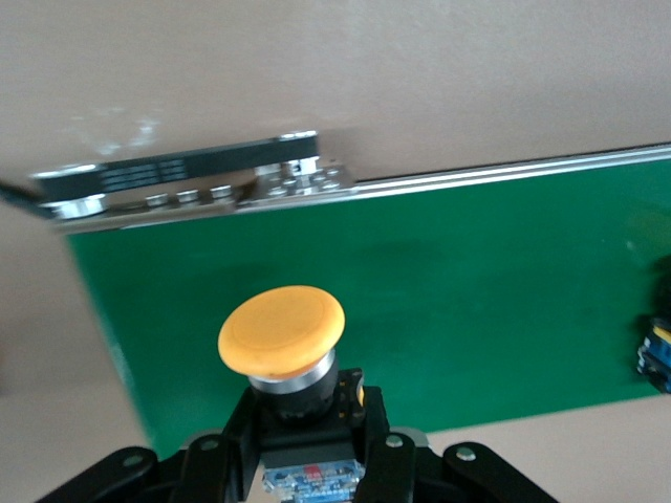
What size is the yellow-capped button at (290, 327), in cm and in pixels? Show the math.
Physical size ≈ 4.2 cm
Opposite edges: (224, 361), (339, 304)
Apparent size = √((339 - 224)² + (361 - 304)²) = 128 px
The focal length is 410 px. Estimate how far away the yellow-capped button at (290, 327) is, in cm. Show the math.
Depth = focal length × physical size / apparent size = 410 × 4.2 / 128 = 13.5 cm
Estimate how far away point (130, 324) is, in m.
0.197
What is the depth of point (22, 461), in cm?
30.6
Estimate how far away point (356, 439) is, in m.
0.131
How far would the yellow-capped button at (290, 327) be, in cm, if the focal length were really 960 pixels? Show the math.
Depth = focal length × physical size / apparent size = 960 × 4.2 / 128 = 31.5 cm
